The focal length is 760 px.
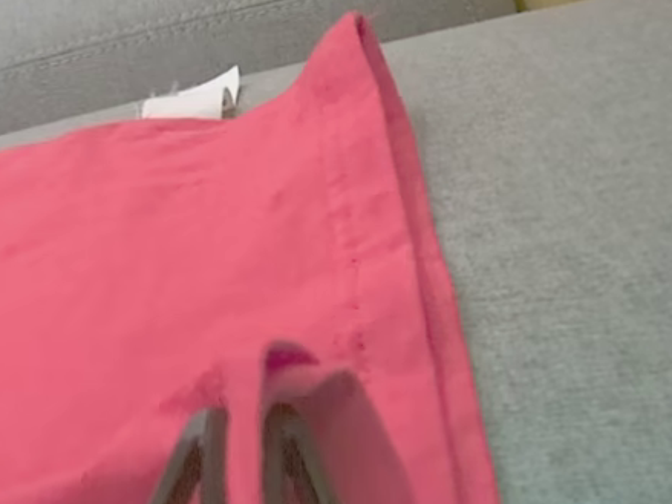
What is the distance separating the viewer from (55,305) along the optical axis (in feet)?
0.559

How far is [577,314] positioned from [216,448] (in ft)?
0.286

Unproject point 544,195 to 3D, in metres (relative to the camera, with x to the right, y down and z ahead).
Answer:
(0.047, -0.012, 0.183)

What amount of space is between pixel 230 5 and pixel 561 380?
34.8cm

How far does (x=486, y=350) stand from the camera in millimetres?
147

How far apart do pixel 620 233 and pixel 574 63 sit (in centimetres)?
8.7

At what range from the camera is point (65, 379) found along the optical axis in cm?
15.0

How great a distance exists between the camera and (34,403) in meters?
0.145

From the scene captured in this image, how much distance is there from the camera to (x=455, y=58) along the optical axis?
10.19 inches

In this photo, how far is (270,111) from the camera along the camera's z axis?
22.2 centimetres

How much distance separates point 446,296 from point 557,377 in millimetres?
27

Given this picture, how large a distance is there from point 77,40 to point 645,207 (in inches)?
13.78

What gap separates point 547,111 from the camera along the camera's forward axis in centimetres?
21.7

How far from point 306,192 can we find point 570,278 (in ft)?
0.205

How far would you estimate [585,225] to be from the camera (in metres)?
0.173

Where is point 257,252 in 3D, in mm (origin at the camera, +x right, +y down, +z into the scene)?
(-18, 0, 173)

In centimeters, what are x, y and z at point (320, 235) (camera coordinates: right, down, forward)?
(-0.4, -0.3, 17.3)

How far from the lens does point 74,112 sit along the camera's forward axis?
43.3 centimetres
